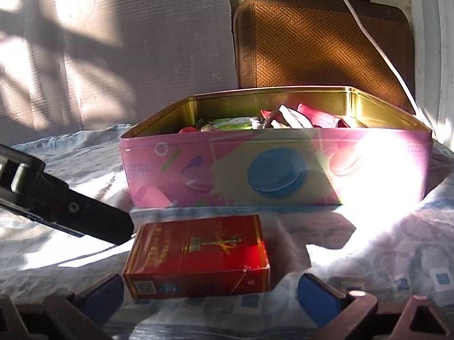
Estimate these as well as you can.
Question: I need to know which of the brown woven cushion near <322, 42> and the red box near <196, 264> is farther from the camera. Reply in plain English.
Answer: When the brown woven cushion near <322, 42> and the red box near <196, 264> are compared by camera distance, the farther is the brown woven cushion.

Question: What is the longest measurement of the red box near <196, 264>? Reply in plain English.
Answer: Based on the photo, the length of the red box near <196, 264> is estimated at 3.5 inches.

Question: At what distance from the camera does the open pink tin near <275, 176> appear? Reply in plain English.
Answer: The depth of the open pink tin near <275, 176> is 9.6 inches.

